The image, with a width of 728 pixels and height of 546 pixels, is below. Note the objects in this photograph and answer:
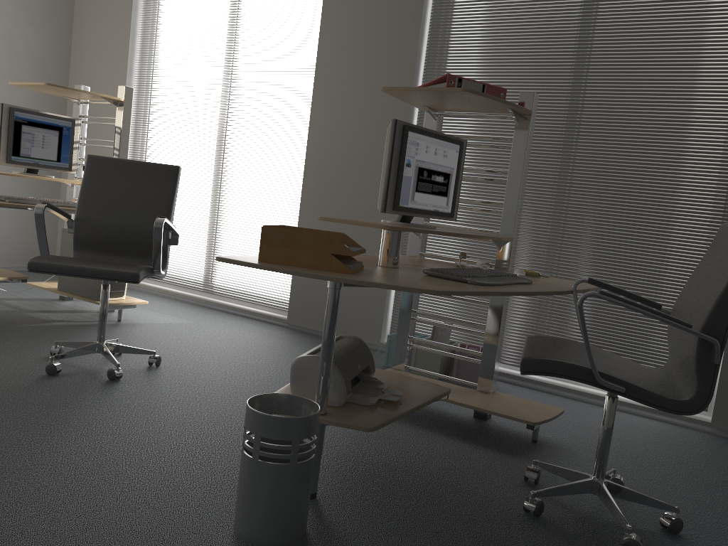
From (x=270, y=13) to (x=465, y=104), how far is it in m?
2.73

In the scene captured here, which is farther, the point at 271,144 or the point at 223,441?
the point at 271,144

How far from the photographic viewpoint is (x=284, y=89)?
16.0 feet

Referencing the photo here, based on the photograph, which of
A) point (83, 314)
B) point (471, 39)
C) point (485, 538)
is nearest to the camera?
point (485, 538)

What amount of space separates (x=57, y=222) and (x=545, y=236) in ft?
15.1

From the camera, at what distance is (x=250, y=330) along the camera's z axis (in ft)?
14.5

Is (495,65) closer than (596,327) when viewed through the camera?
No

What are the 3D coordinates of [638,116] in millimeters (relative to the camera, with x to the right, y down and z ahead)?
(1531, -870, 3513)

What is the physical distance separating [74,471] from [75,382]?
3.14 feet

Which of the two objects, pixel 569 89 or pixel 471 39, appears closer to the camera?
pixel 569 89

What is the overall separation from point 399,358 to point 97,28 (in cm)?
442

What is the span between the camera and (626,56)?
3540 millimetres

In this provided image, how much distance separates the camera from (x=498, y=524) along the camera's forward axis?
2006 mm

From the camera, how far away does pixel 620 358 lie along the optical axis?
228 centimetres

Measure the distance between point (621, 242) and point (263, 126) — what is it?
2.84m

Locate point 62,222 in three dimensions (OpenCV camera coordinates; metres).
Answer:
(-2.87, -0.48, 6.00)

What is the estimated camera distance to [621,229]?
141 inches

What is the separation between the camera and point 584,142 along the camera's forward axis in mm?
3665

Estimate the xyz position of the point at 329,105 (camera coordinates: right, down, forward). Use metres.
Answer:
(-0.24, -1.18, 4.46)

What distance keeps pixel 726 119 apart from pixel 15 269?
565 centimetres

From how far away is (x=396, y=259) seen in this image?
93.9 inches

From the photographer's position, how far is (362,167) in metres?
4.33

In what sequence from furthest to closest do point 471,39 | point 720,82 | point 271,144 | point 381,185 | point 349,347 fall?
point 271,144
point 471,39
point 720,82
point 381,185
point 349,347
